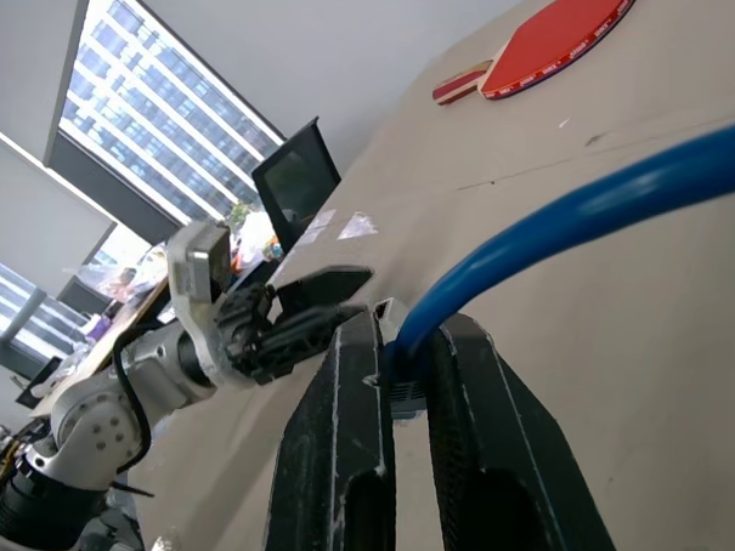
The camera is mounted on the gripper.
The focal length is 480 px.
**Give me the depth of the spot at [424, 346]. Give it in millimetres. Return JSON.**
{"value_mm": 79}

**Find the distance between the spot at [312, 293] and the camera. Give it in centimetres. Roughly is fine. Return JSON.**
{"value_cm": 35}

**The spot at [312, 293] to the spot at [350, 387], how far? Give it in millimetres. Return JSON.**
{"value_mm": 288}

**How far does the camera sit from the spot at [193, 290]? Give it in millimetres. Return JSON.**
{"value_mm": 304}

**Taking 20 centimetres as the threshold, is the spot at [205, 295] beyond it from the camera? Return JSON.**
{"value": true}

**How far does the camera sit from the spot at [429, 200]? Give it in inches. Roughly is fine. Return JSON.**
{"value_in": 18}

